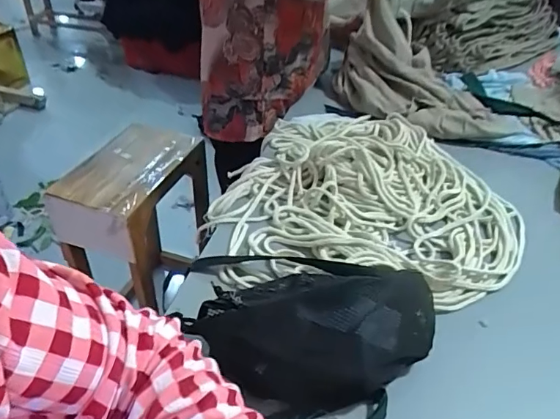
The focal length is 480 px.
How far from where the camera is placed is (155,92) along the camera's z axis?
2620 mm

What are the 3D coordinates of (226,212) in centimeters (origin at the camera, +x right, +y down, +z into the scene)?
(-8.2, 0.5, 73.9)

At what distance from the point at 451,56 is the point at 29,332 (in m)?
1.108

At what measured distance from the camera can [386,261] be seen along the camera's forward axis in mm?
626

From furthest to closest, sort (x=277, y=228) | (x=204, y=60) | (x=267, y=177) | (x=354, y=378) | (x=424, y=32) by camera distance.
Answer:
(x=424, y=32)
(x=204, y=60)
(x=267, y=177)
(x=277, y=228)
(x=354, y=378)

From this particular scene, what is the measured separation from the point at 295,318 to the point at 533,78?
38.05 inches

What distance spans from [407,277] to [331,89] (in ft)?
1.997

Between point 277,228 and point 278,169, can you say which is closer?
point 277,228

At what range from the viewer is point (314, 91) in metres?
1.061

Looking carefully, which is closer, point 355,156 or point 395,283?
point 395,283

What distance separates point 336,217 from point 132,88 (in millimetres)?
2279

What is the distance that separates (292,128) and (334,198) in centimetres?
23.3

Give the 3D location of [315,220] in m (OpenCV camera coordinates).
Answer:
(0.052, 0.016, 0.703)

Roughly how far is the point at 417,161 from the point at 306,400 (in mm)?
472

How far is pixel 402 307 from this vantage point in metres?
0.518

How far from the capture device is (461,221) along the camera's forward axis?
0.718 m

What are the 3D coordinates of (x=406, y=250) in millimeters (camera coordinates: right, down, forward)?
(180, 58, 684)

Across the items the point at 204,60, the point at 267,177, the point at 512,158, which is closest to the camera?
the point at 267,177

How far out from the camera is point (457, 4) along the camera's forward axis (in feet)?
3.527

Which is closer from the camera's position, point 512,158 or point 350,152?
point 350,152

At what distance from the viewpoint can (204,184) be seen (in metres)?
1.282

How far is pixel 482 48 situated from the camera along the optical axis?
1128 mm

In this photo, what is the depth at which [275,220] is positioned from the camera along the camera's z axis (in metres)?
0.725
